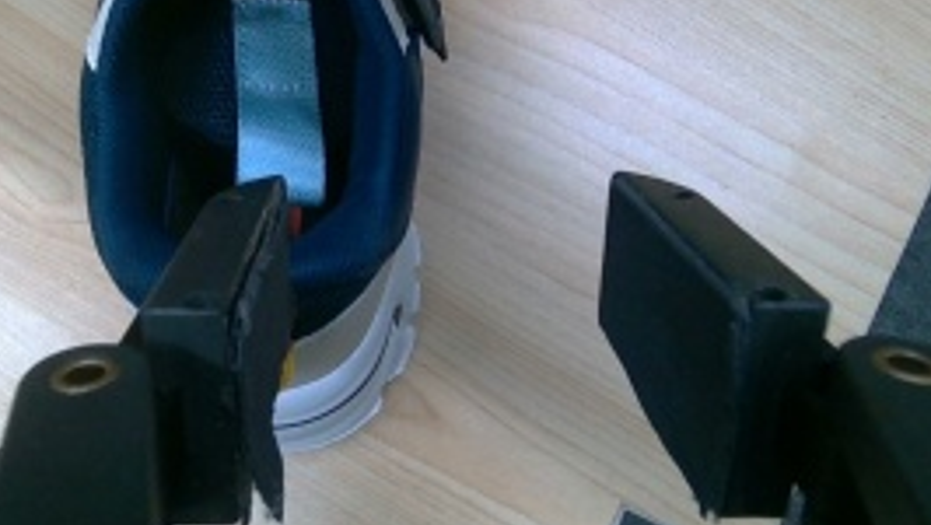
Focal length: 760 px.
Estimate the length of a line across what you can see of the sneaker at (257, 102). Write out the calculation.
Physical span ≈ 7.2 cm
Edge pixels: (81, 116), (420, 90)
Span in the image = √((420 - 81)² + (116 - 90)²) = 340 px
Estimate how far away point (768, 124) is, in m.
0.247
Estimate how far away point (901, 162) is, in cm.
24.5
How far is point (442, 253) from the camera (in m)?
0.235
